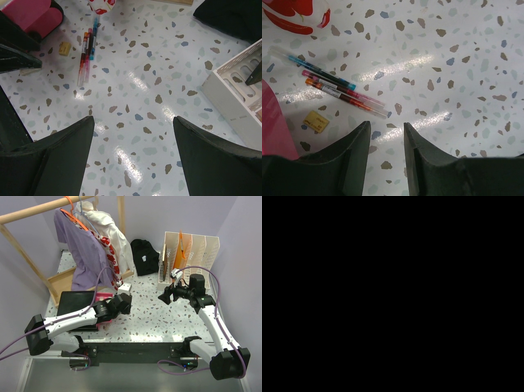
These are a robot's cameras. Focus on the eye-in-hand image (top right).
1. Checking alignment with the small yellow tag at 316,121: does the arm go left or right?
left
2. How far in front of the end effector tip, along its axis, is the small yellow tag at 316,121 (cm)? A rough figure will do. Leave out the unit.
6
